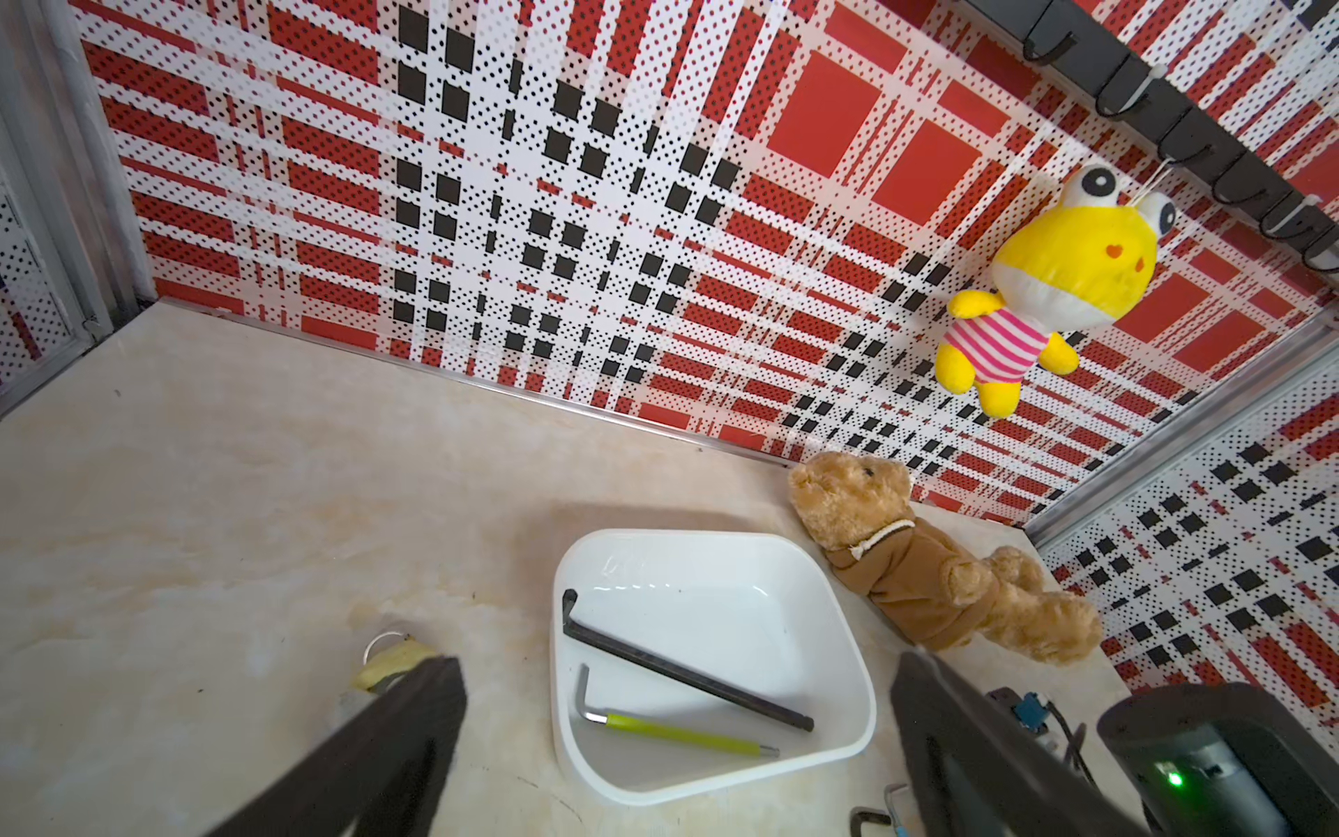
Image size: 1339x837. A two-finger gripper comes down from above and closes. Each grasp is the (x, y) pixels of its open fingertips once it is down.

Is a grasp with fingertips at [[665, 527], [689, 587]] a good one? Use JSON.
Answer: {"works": true}

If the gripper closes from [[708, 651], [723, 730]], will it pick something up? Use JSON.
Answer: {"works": true}

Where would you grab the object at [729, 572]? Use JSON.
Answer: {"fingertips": [[698, 662], [707, 707]]}

